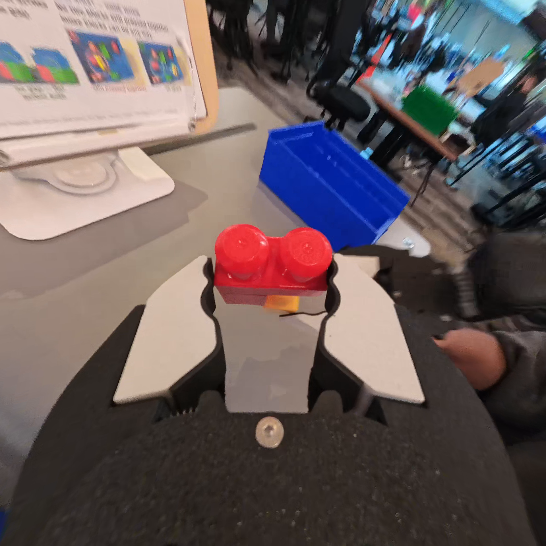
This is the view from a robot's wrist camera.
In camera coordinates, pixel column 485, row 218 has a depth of 10 feet.
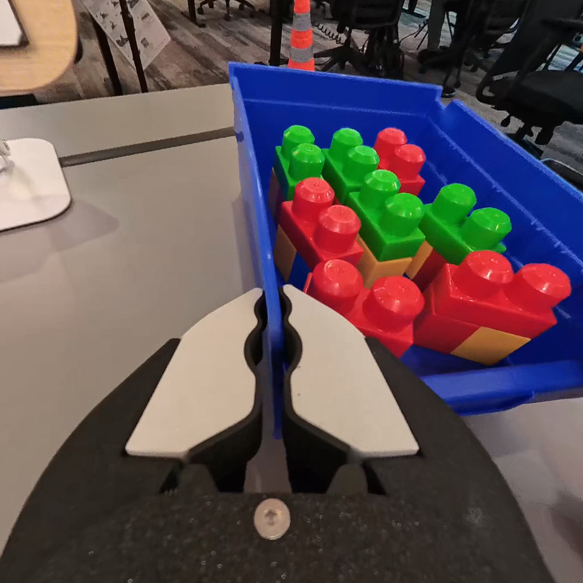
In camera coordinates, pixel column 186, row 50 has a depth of 9 feet.
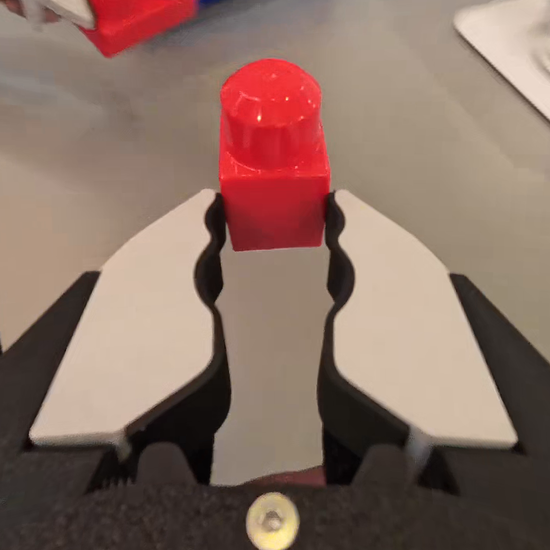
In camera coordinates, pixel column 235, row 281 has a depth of 1 foot.
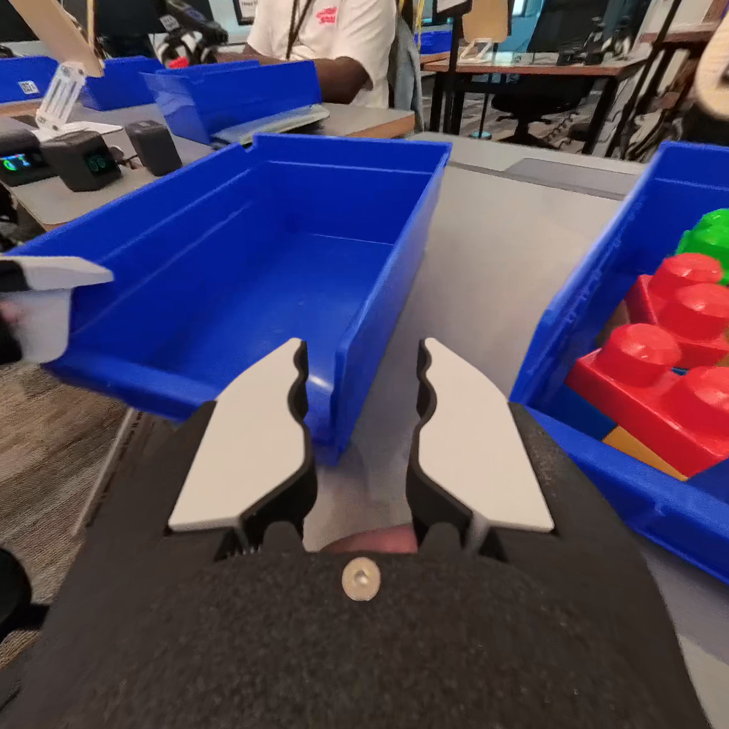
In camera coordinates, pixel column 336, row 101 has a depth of 3 feet.
